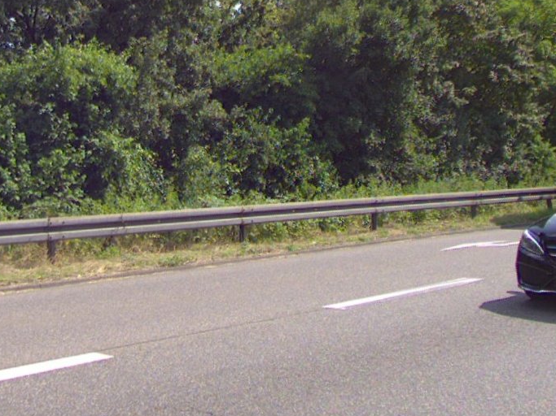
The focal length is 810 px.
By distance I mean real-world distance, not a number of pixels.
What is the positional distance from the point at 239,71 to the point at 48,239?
12267 millimetres

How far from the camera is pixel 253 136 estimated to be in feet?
64.4

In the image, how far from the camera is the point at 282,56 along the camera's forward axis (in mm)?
22097

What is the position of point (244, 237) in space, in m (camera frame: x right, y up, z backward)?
(-0.59, -0.49, -14.14)

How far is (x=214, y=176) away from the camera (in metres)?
18.8

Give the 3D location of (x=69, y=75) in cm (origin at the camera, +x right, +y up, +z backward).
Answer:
(-410, 255, -1571)

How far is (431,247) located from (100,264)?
20.5 ft

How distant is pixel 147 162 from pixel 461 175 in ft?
35.8

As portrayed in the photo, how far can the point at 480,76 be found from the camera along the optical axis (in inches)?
1091

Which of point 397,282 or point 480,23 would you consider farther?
point 480,23

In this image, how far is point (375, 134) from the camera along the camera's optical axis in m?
22.7

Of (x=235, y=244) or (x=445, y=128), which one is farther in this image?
(x=445, y=128)

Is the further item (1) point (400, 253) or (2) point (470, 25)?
(2) point (470, 25)

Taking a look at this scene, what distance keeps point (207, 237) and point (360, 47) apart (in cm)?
898

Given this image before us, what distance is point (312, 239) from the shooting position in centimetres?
1518

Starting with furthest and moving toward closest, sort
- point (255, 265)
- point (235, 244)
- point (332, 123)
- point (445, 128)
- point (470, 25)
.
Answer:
1. point (470, 25)
2. point (445, 128)
3. point (332, 123)
4. point (235, 244)
5. point (255, 265)

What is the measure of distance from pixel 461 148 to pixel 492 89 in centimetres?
282

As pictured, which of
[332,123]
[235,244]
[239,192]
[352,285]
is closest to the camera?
[352,285]

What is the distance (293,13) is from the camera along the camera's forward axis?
2571 centimetres

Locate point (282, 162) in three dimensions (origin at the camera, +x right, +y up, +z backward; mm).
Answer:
(77, 1049, -20316)

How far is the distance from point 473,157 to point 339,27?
26.8ft

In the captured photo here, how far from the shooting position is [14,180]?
1454 centimetres

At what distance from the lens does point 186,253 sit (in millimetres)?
12615
